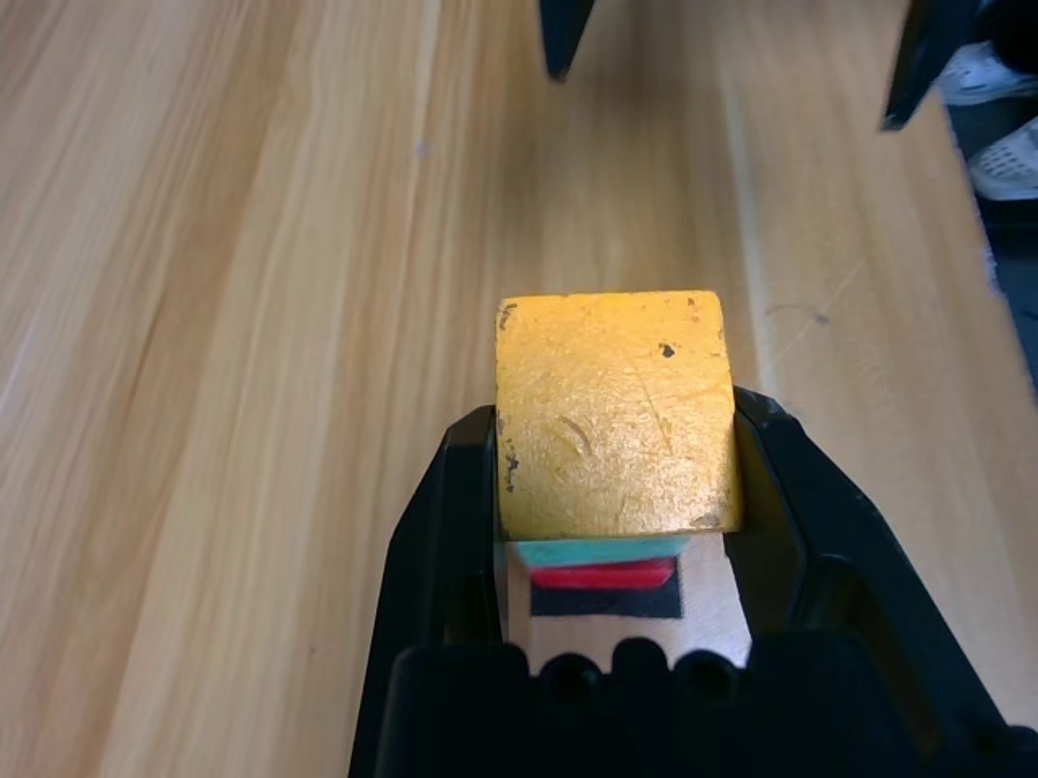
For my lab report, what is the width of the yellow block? 3.7cm
